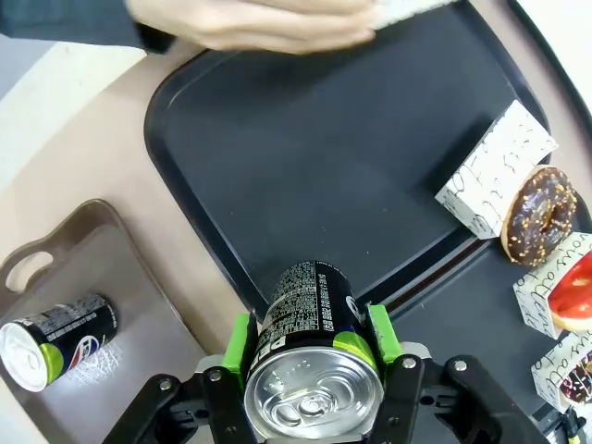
The can at (311,311) is it farther from camera than point (155,318)? Answer yes or no. no
Not the pixel distance, the real one: how far is the can at (311,311) from point (155,318) (inches)? Roughly is fine. 8 inches
How far does point (104,310) lie from the point of view of this shot (inches)? Roughly is fine. 10 inches
How far is point (108,181) from where the picture was taken (inches)? Roughly is fine. 11 inches
Tell me how far into the scene point (563,169) sits, measured from the camera. Report lengths in inches. Roughly is fine. 11 inches
Please estimate how far point (563,169) lies from point (108,181). Report lengths in inches. Roughly is fine. 18 inches
please estimate depth for point (87,257)
Report lengths in inches. Roughly is fine. 11 inches
